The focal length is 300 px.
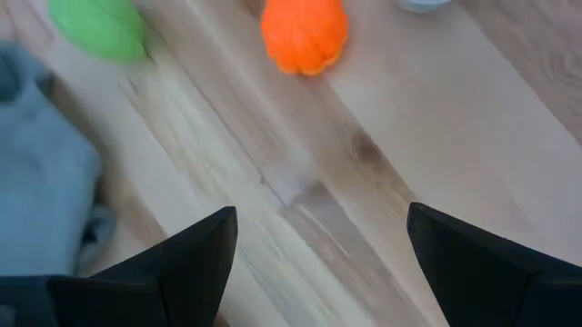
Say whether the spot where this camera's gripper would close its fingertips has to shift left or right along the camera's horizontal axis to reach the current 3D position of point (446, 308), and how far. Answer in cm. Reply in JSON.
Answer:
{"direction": "right", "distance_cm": 3.3}

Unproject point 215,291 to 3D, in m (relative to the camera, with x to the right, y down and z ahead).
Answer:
(-0.023, 0.036, 0.085)

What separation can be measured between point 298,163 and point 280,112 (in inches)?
1.48

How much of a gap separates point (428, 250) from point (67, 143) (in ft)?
0.822

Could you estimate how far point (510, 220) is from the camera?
175 millimetres

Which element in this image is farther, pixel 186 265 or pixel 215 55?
pixel 215 55

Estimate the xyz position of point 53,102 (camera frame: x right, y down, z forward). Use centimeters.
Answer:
(-21.3, -5.7, 25.8)

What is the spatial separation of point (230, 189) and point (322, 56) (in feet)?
0.376

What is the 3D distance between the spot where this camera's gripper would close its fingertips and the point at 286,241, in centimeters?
11.0

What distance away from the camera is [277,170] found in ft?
0.688

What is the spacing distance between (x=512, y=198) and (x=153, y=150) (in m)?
0.252

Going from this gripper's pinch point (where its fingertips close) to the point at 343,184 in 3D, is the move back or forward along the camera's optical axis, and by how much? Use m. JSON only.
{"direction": "forward", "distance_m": 0.089}

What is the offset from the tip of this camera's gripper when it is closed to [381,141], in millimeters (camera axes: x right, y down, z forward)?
(46, -35, 80)

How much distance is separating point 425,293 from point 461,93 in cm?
12.9

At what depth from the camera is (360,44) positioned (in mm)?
188

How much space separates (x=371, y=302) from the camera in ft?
0.658

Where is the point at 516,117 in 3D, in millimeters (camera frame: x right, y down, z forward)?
(129, -28, 169)

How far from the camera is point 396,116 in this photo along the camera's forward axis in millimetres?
186

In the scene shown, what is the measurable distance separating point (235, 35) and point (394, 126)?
127mm

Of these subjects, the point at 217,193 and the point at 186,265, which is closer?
the point at 186,265

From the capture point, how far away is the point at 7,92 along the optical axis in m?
0.251

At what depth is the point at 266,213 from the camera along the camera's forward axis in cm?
21.5

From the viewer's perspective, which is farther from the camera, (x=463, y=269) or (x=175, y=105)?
(x=175, y=105)

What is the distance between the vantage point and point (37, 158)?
21.8cm

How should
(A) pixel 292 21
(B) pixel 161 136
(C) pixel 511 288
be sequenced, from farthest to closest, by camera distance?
(B) pixel 161 136 > (A) pixel 292 21 > (C) pixel 511 288

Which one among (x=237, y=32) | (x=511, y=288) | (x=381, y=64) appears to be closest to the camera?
(x=511, y=288)

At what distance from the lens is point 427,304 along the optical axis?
0.191 m
